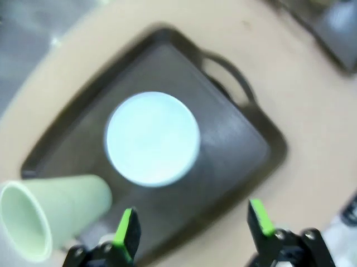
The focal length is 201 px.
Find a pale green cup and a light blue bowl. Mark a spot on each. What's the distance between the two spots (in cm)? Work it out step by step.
Pale green cup: at (51, 213), depth ≈ 14.9 cm
Light blue bowl: at (151, 138), depth ≈ 24.6 cm
Difference across the image ≈ 10.8 cm
Depth difference = 24.6 − 14.9 = 9.7 cm
Straight-line distance = √(difference across the image² + depth difference²) = √(10.8² + 9.7²) = 14.5 cm
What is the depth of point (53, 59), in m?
0.309
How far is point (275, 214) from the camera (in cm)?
27.6
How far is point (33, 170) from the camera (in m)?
0.308
